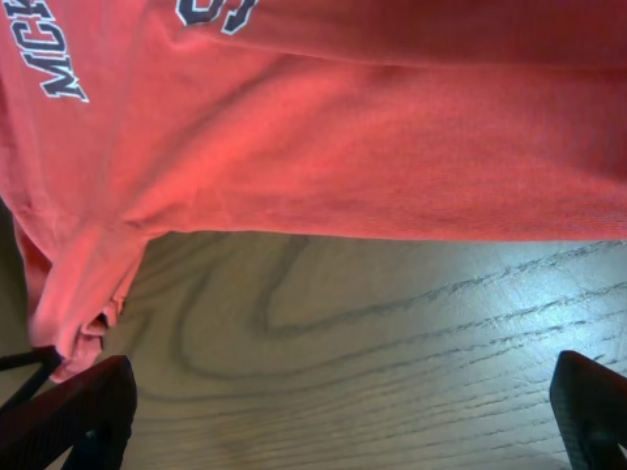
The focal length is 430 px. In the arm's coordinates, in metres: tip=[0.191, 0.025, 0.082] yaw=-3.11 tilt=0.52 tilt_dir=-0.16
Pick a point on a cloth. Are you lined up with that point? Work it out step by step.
Cloth: at (446, 119)
Spot straight below the gripper: (456, 251)
Offset right in the picture ≈ -0.007 m
Offset up in the picture ≈ 0.052 m
Picture right, in the arm's axes = (cos(yaw), sin(yaw)) = (cos(-3.11), sin(-3.11)) = (-1.000, -0.032)
Picture up, in the arm's axes = (-sin(yaw), cos(yaw)) = (0.032, -1.000)
Move = offset right · picture right + offset up · picture up = -0.007 · (-1.000, -0.032) + 0.052 · (0.032, -1.000) = (0.009, -0.052) m
Target = tip + move = (0.191, 0.025) + (0.009, -0.052) = (0.200, -0.027) m
Length of the move = √(0.009² + (-0.052)²) = 0.053 m
Lined up (within 0.02 m)? 0.053 ≥ 0.02, so no
